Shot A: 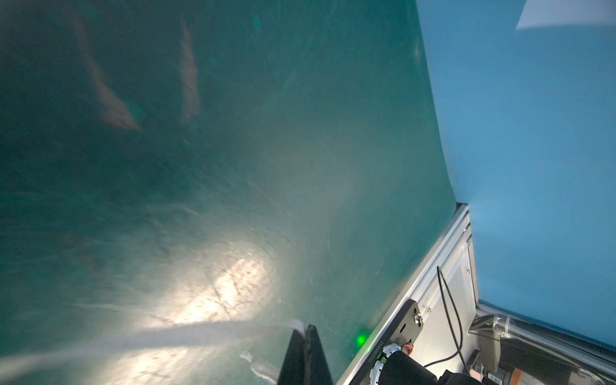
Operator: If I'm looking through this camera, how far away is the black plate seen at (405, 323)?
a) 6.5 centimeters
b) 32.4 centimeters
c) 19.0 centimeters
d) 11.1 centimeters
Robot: b
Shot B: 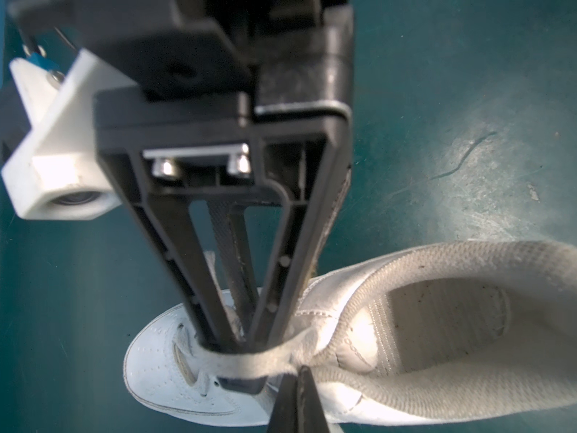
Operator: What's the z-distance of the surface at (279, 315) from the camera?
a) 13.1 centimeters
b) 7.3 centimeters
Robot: b
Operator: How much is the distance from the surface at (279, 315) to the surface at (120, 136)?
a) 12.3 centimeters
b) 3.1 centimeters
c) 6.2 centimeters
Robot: c
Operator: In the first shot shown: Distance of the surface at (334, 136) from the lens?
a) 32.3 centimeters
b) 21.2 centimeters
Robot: b
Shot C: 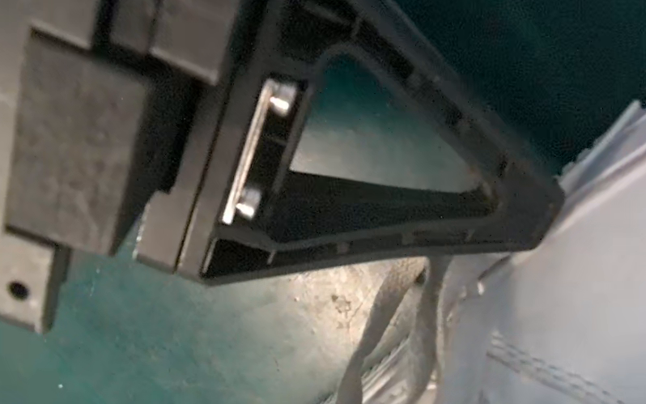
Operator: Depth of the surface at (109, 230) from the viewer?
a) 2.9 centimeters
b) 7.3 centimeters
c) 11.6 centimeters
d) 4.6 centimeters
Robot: b
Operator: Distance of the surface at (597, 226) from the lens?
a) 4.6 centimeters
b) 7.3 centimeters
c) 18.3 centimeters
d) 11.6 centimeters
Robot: d
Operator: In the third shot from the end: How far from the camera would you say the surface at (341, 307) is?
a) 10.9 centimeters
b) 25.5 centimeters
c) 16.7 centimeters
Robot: b
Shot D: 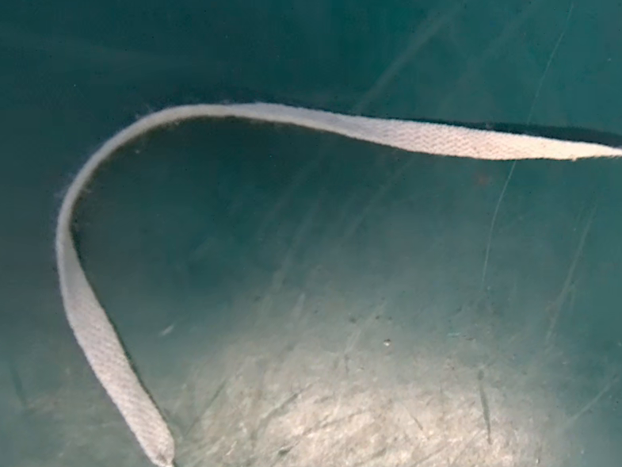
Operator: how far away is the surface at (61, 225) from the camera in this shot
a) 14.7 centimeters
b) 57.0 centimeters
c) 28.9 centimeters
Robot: a
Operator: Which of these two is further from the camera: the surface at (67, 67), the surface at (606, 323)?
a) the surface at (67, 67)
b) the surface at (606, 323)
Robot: b
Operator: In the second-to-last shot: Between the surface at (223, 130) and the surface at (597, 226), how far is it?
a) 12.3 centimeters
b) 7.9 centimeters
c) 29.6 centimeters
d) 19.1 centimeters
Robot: b
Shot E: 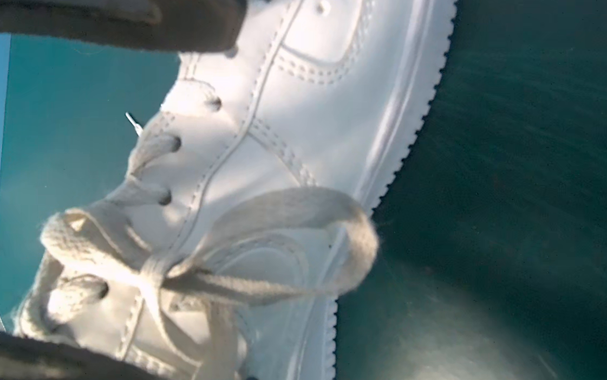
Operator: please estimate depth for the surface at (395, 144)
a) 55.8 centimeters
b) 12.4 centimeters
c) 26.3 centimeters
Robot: b
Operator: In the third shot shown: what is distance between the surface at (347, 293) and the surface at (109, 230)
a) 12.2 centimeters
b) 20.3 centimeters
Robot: a
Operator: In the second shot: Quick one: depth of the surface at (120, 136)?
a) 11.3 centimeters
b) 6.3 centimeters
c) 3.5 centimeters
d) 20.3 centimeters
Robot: b
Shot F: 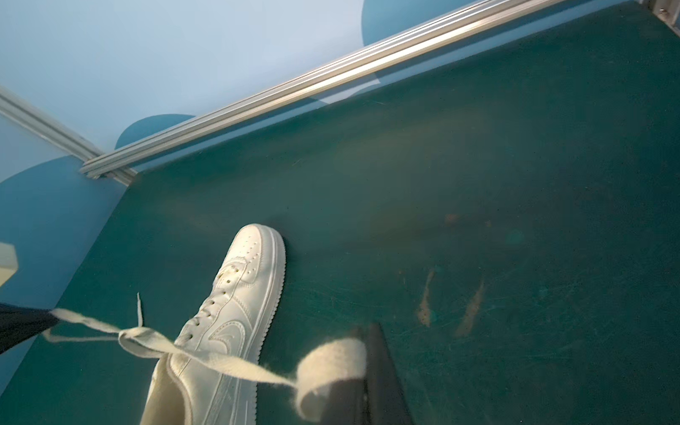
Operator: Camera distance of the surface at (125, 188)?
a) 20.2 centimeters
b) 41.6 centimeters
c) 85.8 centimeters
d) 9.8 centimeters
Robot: c
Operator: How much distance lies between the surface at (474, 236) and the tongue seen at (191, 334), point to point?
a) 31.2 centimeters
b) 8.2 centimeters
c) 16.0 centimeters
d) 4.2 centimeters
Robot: a
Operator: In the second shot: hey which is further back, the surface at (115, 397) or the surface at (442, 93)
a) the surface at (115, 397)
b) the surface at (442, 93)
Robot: a
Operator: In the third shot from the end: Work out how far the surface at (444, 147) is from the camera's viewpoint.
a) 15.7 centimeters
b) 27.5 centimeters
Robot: a
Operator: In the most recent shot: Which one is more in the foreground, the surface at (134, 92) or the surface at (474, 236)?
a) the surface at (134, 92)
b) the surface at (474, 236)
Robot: b
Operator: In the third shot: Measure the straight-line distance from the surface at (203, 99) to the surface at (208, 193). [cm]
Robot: 1.5 centimeters
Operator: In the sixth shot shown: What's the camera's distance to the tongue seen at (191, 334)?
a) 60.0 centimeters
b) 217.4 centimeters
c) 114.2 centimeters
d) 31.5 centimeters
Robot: d
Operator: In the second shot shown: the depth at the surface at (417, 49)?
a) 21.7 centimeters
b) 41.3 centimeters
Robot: a
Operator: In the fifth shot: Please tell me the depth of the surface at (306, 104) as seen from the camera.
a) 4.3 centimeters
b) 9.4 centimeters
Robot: b
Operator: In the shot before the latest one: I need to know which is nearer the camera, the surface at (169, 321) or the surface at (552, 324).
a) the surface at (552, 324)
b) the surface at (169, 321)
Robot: b
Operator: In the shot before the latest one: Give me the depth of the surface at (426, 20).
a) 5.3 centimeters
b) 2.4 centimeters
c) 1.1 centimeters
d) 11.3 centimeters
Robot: d
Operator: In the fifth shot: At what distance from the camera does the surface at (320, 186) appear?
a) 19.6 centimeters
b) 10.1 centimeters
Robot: b
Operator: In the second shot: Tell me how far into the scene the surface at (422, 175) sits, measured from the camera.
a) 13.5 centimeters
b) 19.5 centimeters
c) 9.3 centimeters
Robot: b
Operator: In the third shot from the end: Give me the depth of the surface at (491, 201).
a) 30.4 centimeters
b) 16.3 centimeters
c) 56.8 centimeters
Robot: b
